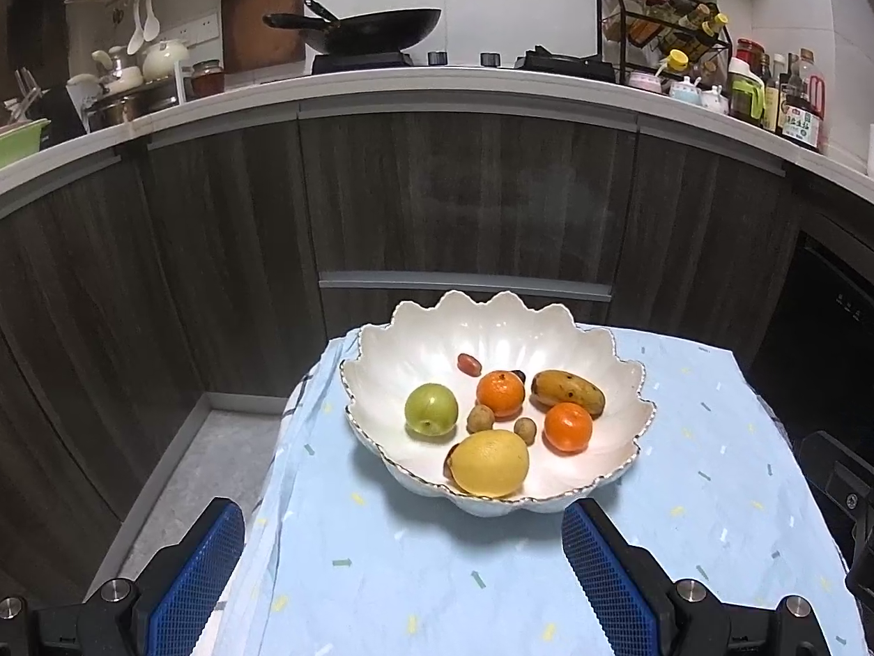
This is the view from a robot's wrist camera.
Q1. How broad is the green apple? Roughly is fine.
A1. approx. 2 in

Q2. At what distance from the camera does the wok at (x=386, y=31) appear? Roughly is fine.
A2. approx. 26 in

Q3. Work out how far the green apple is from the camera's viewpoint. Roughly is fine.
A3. approx. 15 in

